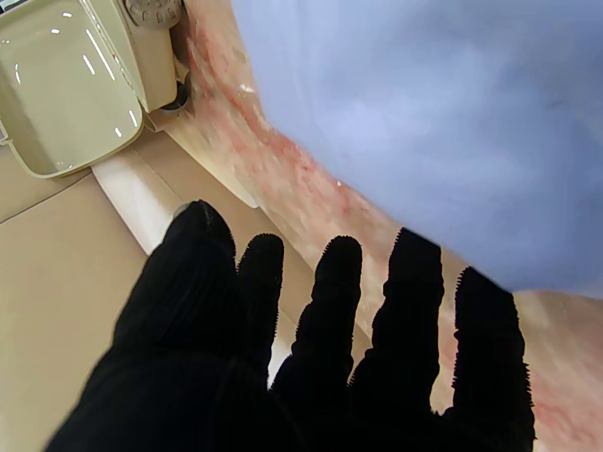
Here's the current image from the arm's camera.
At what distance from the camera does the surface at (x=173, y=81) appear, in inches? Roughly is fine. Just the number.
17
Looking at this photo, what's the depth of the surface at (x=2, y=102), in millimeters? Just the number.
485
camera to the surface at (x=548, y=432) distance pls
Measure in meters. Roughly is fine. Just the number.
0.19
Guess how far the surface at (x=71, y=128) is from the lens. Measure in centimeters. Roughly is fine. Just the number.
50
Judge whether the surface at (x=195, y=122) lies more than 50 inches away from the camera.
no
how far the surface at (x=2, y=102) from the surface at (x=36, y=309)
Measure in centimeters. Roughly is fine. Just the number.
35
